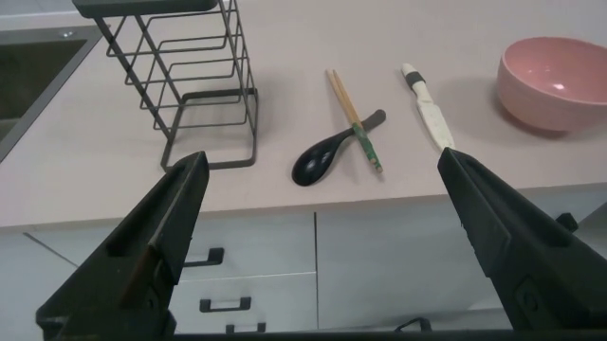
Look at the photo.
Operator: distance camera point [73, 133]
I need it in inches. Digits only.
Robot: 16.5
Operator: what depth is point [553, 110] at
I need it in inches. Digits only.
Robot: 13.6
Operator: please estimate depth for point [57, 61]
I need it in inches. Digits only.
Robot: 23.7
